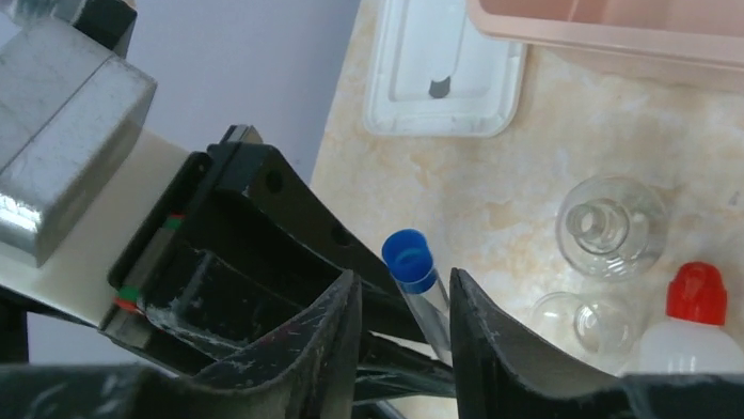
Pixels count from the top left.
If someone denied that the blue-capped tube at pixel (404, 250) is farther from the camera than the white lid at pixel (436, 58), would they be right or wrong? Right.
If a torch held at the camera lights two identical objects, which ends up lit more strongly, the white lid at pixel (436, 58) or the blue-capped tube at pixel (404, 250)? The blue-capped tube.
